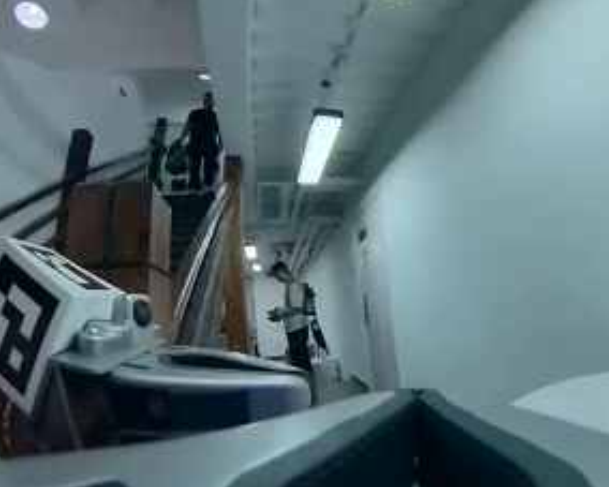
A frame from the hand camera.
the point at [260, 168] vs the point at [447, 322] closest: the point at [447, 322]
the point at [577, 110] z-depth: 0.81 m
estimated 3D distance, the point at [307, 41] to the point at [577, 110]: 1.63 m
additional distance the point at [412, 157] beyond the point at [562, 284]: 1.26 m
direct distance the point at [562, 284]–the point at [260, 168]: 3.25 m
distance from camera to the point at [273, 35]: 1.83 m
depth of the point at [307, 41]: 1.87 m
